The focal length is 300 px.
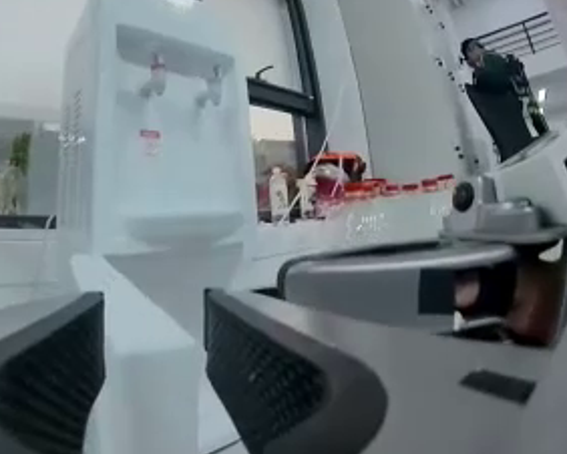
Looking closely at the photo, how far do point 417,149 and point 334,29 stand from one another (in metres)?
0.855

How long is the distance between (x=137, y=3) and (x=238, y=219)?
1.274 ft

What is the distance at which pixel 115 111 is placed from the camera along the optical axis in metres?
0.353

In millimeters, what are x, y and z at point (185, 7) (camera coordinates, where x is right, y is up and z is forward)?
(-141, 378, 418)

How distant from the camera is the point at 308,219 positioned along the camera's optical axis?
4.610 ft

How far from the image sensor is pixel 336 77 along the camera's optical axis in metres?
1.725

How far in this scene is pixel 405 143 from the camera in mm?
1570

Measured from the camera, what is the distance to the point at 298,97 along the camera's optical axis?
5.680ft

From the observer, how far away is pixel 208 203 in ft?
1.607

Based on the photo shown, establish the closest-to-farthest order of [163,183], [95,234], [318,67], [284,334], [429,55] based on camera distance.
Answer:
[284,334] → [95,234] → [163,183] → [429,55] → [318,67]

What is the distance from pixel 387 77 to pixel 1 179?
5.965ft

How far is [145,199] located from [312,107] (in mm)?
1624

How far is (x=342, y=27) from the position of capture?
164.5 cm

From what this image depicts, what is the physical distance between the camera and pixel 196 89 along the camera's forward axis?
0.477m

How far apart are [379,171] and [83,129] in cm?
154.4

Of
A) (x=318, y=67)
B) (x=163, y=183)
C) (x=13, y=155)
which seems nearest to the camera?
(x=163, y=183)

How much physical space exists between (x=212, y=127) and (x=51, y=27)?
2.932 ft

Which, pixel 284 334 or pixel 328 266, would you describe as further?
pixel 328 266

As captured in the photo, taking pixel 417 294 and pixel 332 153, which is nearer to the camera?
pixel 417 294

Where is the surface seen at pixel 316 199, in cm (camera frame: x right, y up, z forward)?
(14.9, 11.8, 143.4)

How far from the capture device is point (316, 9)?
171.7 centimetres

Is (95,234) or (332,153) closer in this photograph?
(95,234)

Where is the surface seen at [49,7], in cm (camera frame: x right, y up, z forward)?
(-80.9, 80.9, 68.6)
